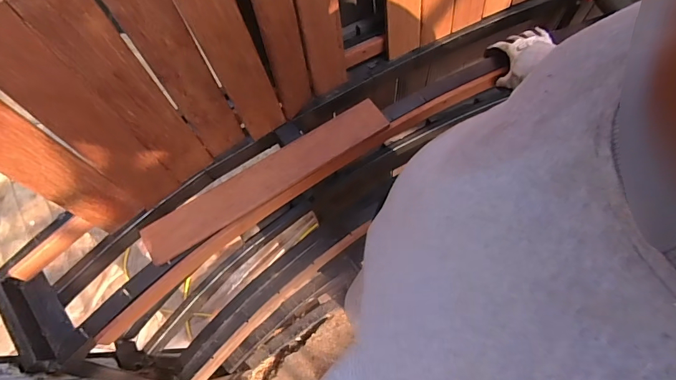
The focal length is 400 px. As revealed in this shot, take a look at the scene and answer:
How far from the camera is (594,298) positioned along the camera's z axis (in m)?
0.16

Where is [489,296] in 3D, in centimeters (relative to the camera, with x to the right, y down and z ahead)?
(7.2, 5.1, 19.1)

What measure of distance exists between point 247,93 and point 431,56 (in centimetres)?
36.4

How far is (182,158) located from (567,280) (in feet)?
1.87

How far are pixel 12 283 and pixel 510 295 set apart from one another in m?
0.67

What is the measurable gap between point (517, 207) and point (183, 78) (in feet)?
1.55

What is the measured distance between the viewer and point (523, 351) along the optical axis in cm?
16.7

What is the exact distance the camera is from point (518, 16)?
2.518ft

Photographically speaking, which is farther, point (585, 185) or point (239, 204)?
point (239, 204)

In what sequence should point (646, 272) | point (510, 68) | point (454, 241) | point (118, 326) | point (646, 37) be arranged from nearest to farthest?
point (646, 272)
point (454, 241)
point (118, 326)
point (510, 68)
point (646, 37)

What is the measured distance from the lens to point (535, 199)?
0.20m

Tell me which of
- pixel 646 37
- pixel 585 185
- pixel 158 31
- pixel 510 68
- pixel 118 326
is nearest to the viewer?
pixel 585 185

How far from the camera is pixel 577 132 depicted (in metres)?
0.20

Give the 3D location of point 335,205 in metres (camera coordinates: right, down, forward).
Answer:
(-0.005, 0.037, 0.972)

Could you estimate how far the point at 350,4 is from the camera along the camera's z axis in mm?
680

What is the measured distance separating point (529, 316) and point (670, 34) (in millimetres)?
871

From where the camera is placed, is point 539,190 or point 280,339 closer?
point 539,190

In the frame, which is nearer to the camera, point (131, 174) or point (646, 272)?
point (646, 272)

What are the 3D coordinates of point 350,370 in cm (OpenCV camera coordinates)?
(0.8, 12.5, 27.8)

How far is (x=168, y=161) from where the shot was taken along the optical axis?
602 mm

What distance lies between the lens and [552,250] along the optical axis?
17.8 cm

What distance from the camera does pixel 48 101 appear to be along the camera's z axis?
1.452 feet

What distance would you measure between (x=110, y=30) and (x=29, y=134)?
15.2 centimetres
